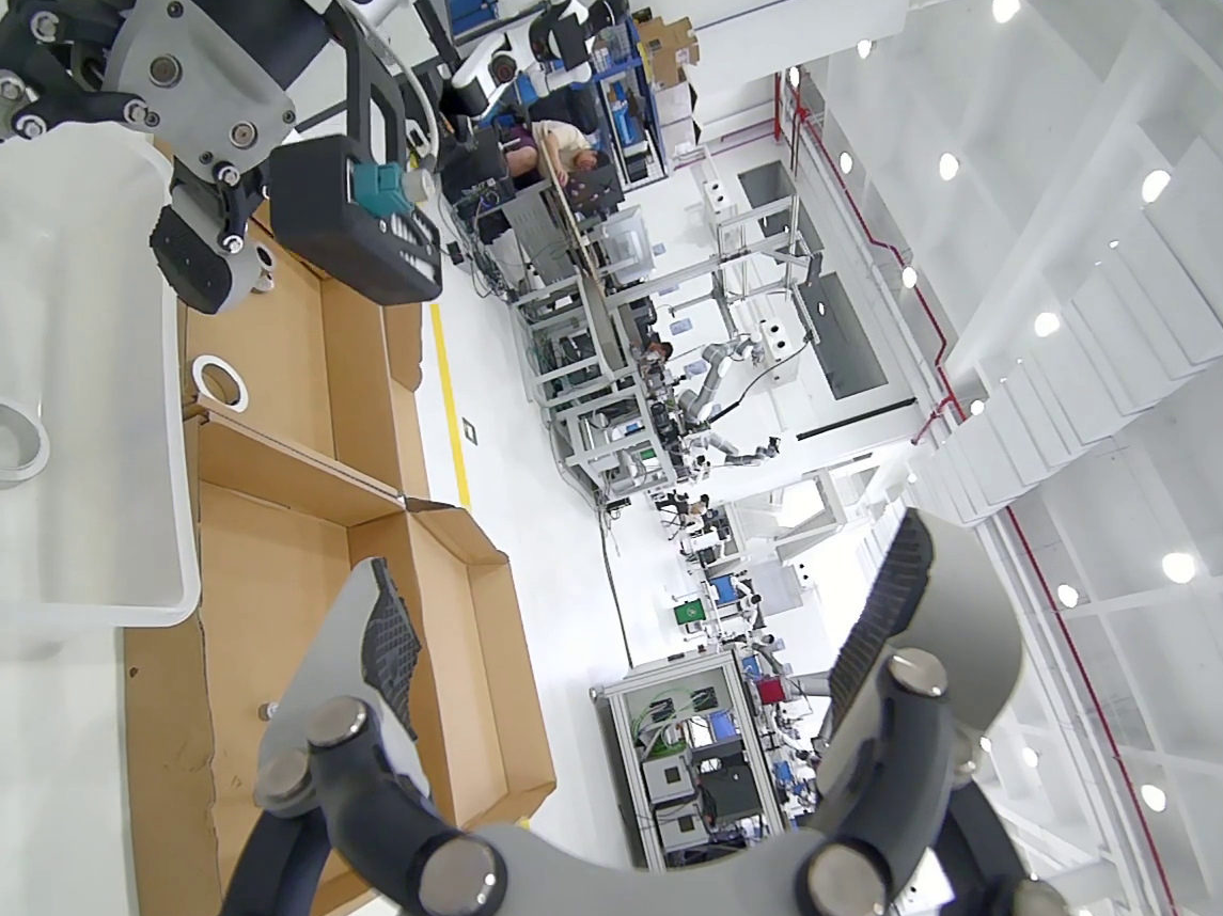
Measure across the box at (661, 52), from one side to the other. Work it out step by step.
Actual size ≈ 39.5 cm
Opposite edges: (642, 57), (696, 44)
Size in the image = sqrt((696 - 642)^2 + (57 - 44)^2) = 56 px
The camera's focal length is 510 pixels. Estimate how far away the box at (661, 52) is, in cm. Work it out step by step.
Depth = focal length * actual size / size in the image = 510 * 39.5 / 56 = 359.7 cm
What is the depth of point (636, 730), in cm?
300.4
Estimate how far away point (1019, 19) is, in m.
2.985
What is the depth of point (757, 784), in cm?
302.2
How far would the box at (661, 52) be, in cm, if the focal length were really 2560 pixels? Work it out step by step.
Depth = focal length * actual size / size in the image = 2560 * 39.5 / 56 = 1805.7 cm
